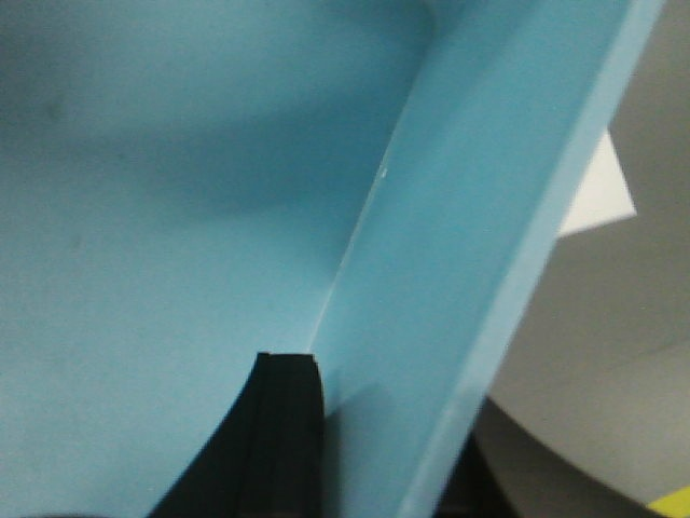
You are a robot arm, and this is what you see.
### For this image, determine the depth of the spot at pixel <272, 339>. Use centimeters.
16.5 cm

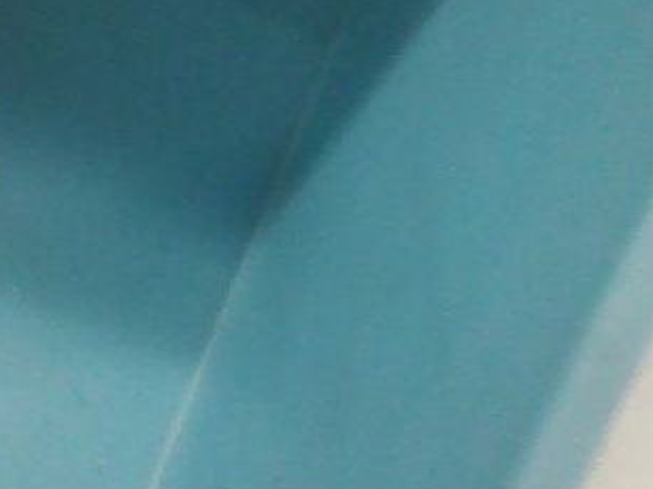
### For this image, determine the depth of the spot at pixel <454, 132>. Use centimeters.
9.7 cm

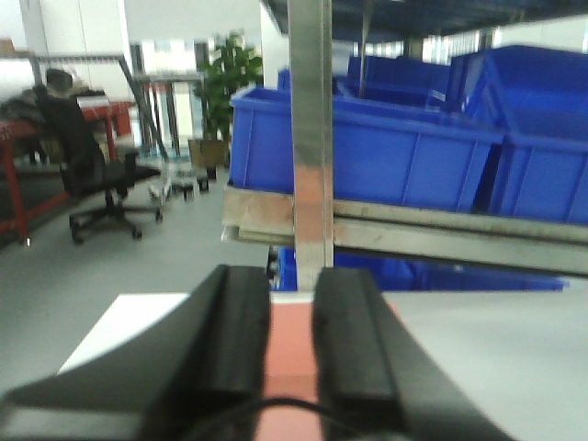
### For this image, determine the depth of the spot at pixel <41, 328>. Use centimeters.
223.3 cm

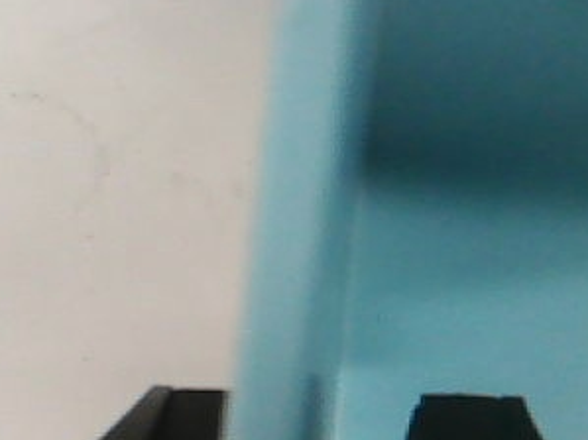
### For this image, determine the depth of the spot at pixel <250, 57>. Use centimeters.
19.6 cm

